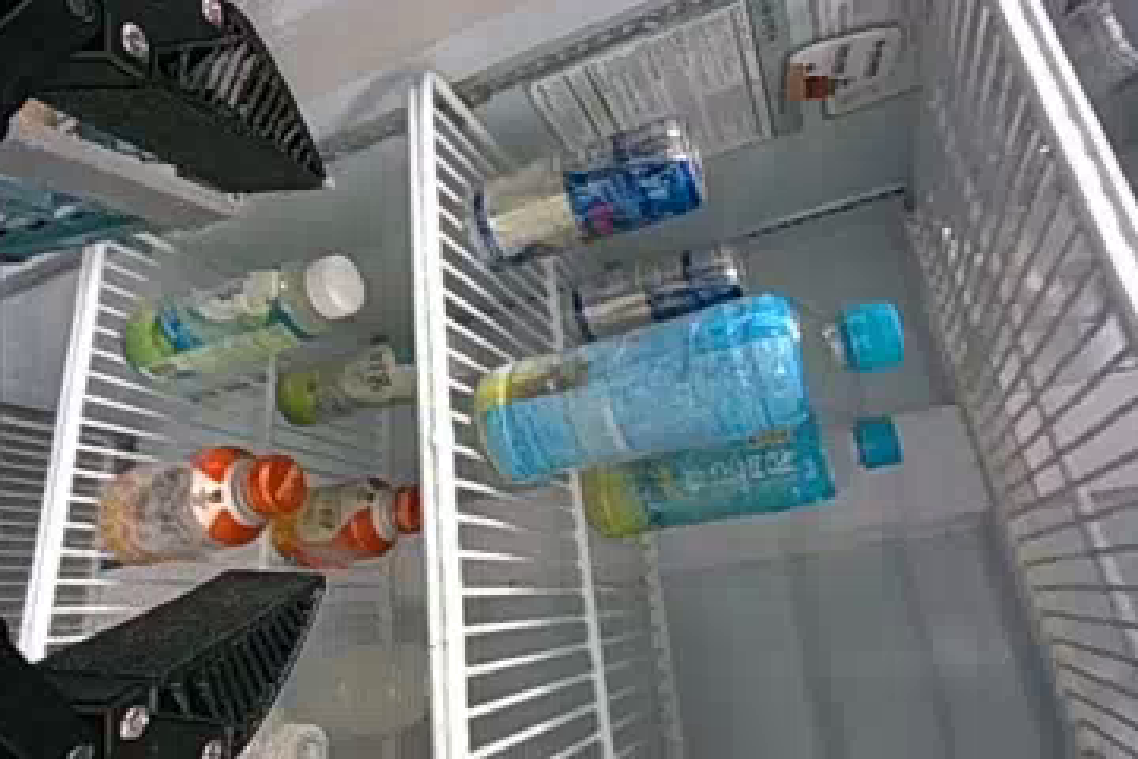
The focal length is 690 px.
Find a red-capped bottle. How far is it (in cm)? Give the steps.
Position in the image: (191, 507)
Endpoints: (191, 460), (215, 549)
Apparent span = sqrt((215 - 191)^2 + (549 - 460)^2) = 92 px
Real span: about 5.5 cm
Depth = focal length * real span / apparent span = 690 * 5.5 / 92 = 41.2 cm
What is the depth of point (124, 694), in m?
0.10
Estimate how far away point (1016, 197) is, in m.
0.33
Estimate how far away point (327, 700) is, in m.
0.53
